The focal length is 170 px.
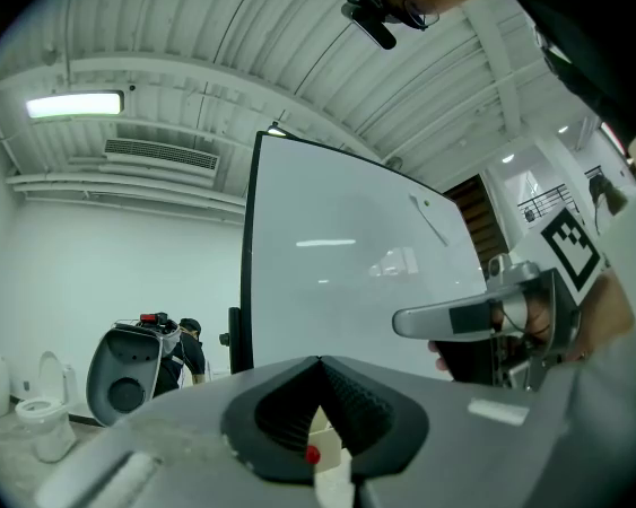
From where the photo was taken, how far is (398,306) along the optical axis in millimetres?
425

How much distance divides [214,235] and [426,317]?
2051 millimetres

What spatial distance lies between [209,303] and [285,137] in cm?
162.5

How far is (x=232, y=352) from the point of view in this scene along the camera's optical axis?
23.7 centimetres

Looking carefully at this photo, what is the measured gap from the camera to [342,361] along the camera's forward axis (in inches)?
3.54

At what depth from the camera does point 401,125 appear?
1.424 metres

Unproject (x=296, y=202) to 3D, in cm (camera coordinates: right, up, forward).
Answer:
(-5.3, 13.0, 42.2)

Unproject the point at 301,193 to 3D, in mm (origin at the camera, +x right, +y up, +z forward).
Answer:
(-44, 161, 440)

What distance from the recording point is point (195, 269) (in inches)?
59.70

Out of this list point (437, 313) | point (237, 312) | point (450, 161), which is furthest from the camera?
point (450, 161)

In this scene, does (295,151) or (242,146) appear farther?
(242,146)

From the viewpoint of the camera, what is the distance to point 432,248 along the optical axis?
58.9 cm

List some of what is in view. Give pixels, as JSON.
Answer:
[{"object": "pale box", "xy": [333, 440]}, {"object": "person", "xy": [186, 348]}]

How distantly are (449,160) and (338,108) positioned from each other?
1.556 meters

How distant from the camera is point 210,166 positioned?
1404mm

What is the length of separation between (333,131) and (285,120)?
43.6 cm

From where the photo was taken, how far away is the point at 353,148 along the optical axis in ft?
5.073

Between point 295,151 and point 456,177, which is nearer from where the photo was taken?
point 295,151
